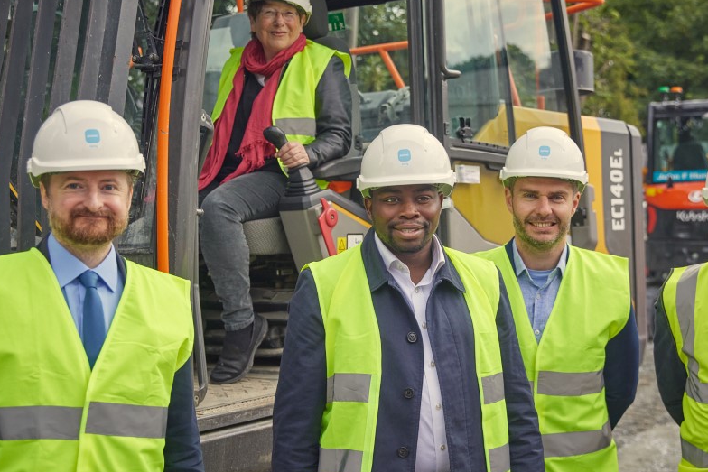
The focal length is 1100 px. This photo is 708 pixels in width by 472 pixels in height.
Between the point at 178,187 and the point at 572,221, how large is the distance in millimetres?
2468

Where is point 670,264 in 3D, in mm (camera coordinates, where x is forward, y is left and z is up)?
(15256, -4419, -405)

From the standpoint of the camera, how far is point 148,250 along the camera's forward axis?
3.45 metres

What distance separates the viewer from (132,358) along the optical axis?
231 cm

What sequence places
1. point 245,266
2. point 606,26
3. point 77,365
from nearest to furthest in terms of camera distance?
point 77,365 < point 245,266 < point 606,26

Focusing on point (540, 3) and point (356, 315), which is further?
point (540, 3)

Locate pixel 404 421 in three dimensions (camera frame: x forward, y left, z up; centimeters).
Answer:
(257, -12, -43)

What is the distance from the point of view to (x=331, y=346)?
8.55 feet

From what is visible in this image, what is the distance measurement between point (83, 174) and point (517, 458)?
1.26 m

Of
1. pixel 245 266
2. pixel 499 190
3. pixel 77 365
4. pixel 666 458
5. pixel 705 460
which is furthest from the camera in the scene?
pixel 666 458

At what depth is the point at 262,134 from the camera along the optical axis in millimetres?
4180

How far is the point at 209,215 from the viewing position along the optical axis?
12.8 ft

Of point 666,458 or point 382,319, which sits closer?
point 382,319

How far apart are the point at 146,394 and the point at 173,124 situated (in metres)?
1.33

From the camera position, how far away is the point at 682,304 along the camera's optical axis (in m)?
3.20

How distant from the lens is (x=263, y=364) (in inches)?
169

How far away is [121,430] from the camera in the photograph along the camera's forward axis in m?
2.29

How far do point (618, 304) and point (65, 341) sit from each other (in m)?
1.62

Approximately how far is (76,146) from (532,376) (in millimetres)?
1462

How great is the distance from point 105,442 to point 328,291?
652 millimetres

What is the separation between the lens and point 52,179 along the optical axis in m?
2.38

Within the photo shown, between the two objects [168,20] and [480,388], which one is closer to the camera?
[480,388]

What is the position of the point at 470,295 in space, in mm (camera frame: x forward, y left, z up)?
(2733, -291, -148)
